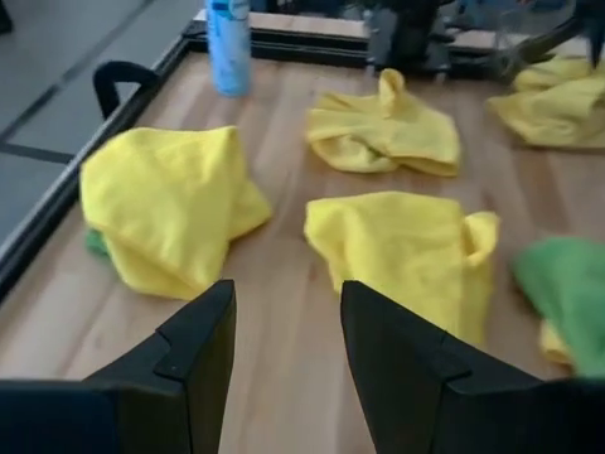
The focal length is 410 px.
(1) If the fuzzy yellow towel at (397, 240) were knocked straight sideways toward the closer of the photo's left and right edges, which edge would it head for, left or right?
Solution: right
(2) To centre the fuzzy yellow towel at (397, 240) in the frame, would a right or left pan of the camera help?
Solution: right
